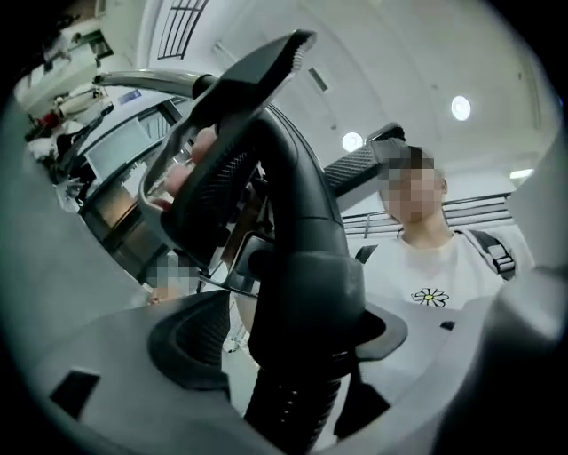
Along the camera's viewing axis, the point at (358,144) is 307 cm out.
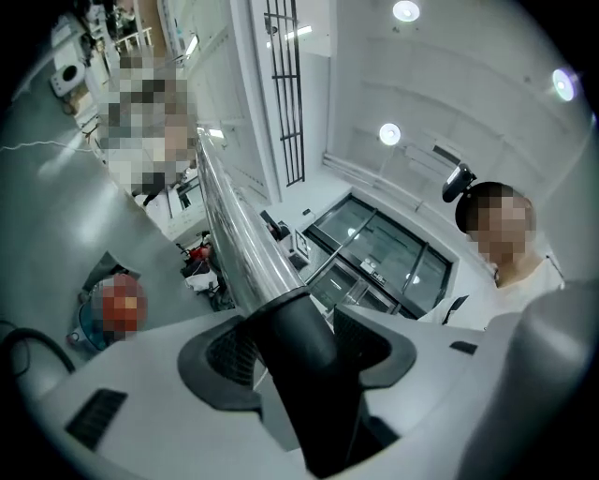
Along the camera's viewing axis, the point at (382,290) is 262 cm out.
